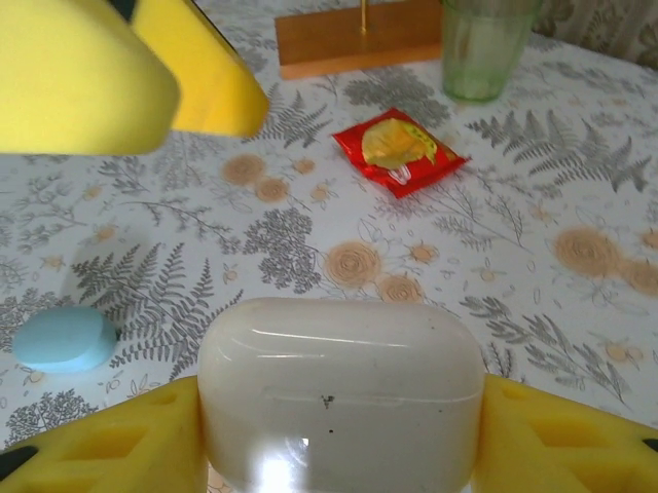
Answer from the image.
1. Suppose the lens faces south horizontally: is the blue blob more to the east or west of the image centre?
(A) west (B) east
(B) east
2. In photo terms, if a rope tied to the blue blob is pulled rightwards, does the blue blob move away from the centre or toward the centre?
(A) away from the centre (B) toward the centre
(B) toward the centre
